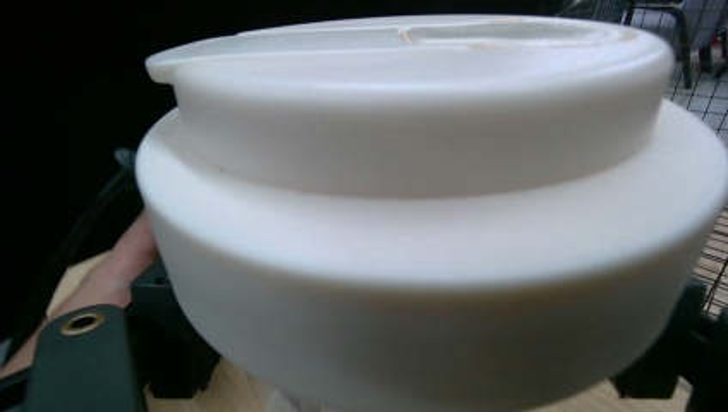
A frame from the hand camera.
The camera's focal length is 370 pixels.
Question: Looking at this photo, what's the depth of the point at <692, 21> (meters)? Tell me briefly.
Answer: Close to 2.43m.

Question: Say the depth of the point at <703, 45>. In meters, please. Tell me briefly.
Answer: Approximately 2.54m.

Question: So how far away from us is the point at <704, 40> in this picture (meters)? Tell me briefly.
Answer: 2.52m, roughly.

Question: Quick check: how far is the point at <704, 40> from the point at <663, 30> (meters)? Tell me briefly.
Answer: It's about 0.29m.

